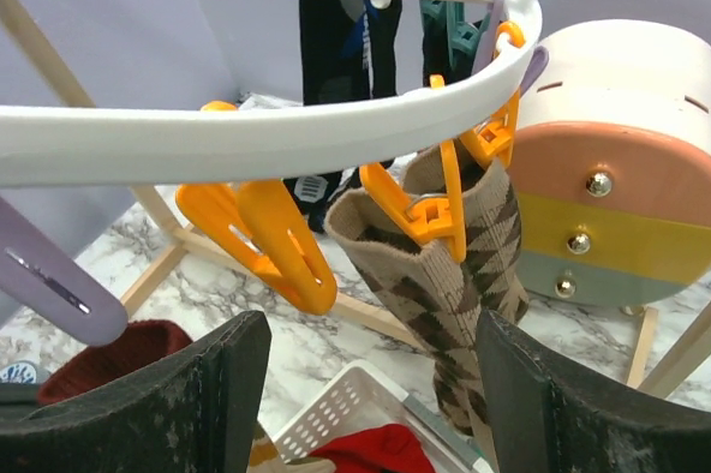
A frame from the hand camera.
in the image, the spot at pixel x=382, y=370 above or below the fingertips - below
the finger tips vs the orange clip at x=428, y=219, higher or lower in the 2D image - lower
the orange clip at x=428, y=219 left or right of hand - right
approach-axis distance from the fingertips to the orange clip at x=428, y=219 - 4.1 cm
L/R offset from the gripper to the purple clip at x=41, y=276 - left 7.9 cm
